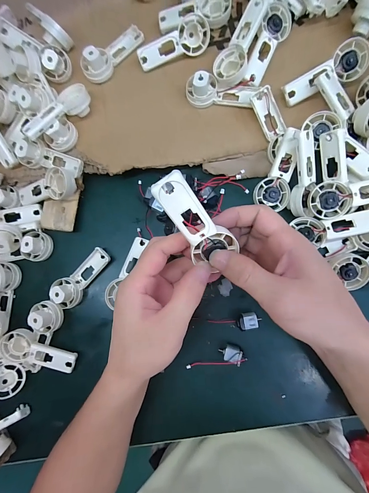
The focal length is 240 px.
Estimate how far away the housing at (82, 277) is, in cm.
31.4
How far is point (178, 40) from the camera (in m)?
0.30
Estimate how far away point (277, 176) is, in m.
0.27
